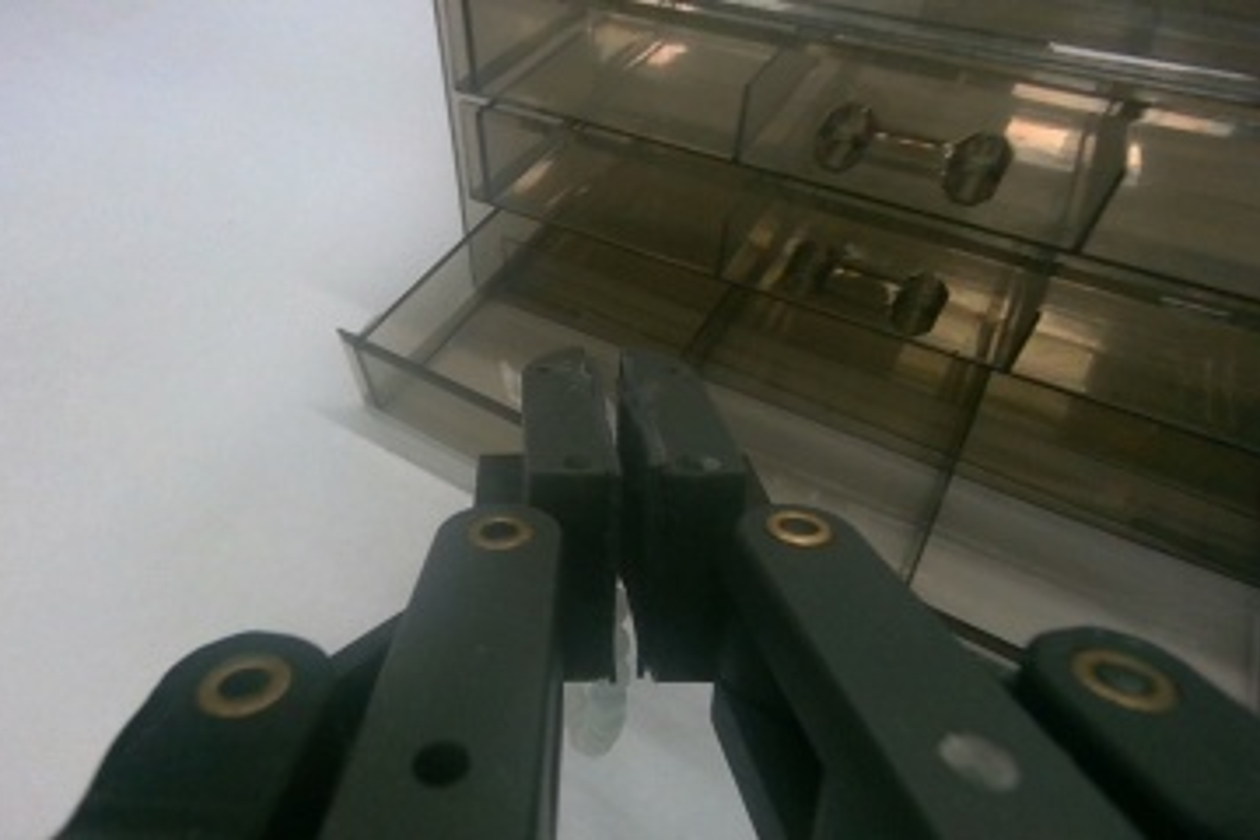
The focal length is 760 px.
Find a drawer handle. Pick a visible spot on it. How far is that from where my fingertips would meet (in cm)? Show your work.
Where the fingertips would meet: at (608, 463), depth ~ 11.2 cm
Drawer handle: at (967, 162), depth ~ 14.3 cm
Forward = object depth - fingertip depth = 14.3 - 11.2 = 3.1 cm
Right of the fingertips ~ 7.1 cm
Down from the fingertips ~ -5.5 cm
Straight-line distance = sqrt(forward**2 + right**2 + down**2) = sqrt(3.1**2 + 7.1**2 + (-5.5)**2) = 9.5 cm
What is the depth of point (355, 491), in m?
0.203
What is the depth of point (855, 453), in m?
0.207
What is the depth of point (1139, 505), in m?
0.194
